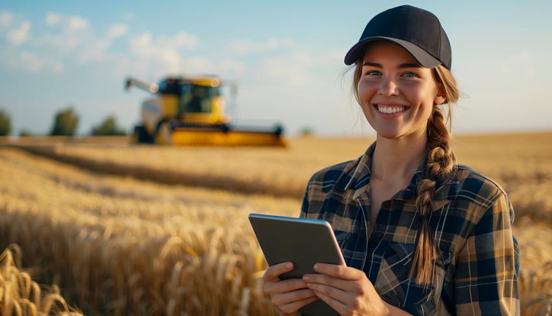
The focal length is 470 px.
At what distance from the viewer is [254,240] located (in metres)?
4.11

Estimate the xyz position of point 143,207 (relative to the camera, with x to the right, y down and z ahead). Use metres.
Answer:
(-1.94, 0.73, 6.84)

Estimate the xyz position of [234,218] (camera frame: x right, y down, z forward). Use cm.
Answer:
(-49, 72, 550)

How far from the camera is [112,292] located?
4.30 metres

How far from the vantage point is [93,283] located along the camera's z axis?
14.7 ft

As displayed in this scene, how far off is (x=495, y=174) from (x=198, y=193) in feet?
35.5

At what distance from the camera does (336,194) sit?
2.03 metres

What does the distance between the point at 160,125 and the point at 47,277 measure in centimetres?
1855

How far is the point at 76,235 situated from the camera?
16.7 feet

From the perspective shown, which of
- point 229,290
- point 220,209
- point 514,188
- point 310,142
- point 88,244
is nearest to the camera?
point 229,290

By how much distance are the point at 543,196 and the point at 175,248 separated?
929 centimetres

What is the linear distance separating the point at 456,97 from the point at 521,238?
4362 mm

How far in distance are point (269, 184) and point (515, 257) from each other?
43.6 ft

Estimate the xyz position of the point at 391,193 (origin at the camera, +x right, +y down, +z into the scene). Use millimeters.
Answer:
(460, 140, 1853)

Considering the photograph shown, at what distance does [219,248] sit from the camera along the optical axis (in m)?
4.10

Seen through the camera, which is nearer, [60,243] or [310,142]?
[60,243]

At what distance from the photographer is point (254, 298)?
11.7ft

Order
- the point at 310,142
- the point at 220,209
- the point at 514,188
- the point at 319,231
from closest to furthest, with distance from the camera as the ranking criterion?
the point at 319,231
the point at 220,209
the point at 514,188
the point at 310,142

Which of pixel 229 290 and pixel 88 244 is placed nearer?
pixel 229 290

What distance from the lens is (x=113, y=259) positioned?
418cm

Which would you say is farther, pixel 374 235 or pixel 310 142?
pixel 310 142

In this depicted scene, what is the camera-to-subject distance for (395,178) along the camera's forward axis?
1.88 m

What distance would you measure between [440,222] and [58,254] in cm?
451
